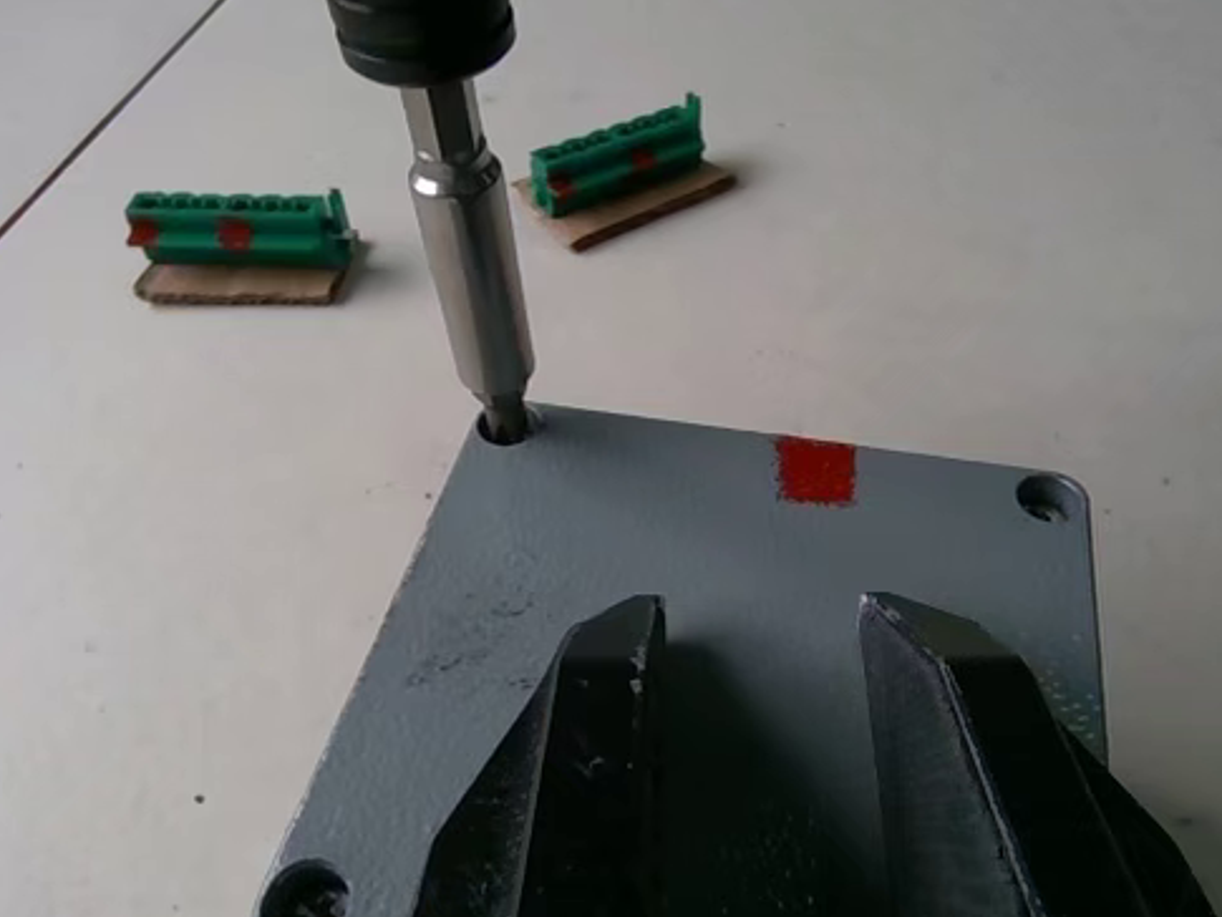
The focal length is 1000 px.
Would a 3cm slot accommodate the green terminal block at pixel 608,162 widthwise? Answer yes or no. Yes
In this picture, how far from the camera is the green terminal block at pixel 608,162? Measure in cm. Leave out the unit. 23.9
